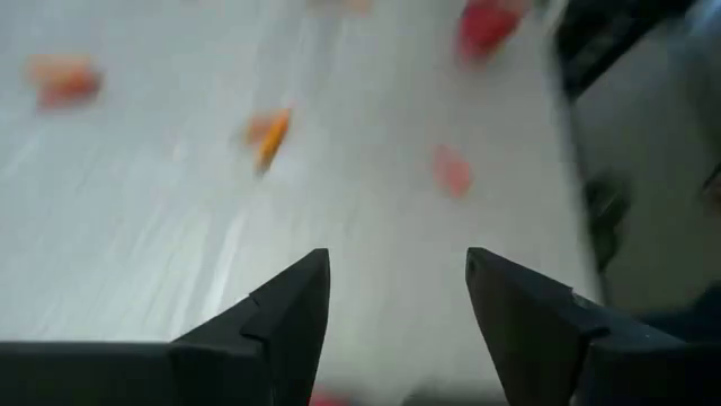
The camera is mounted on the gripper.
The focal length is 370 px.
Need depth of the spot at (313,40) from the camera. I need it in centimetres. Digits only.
45.7
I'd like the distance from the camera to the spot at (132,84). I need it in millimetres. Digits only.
378
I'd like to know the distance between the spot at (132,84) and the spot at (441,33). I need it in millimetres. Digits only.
393
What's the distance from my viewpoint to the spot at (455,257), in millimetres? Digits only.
370
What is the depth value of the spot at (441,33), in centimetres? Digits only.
51.2
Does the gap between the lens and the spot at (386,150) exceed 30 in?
No.
